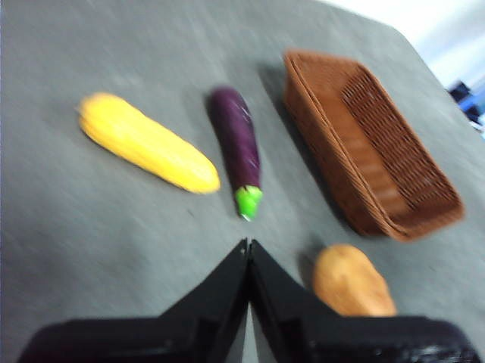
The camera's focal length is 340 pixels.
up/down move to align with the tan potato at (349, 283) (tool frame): down 12 centimeters
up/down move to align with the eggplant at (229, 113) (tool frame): up 1 centimeter
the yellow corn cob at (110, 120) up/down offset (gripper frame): up 2 centimeters
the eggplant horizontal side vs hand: left
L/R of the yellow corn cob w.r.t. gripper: left
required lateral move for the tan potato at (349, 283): right
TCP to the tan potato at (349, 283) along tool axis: 14 centimeters
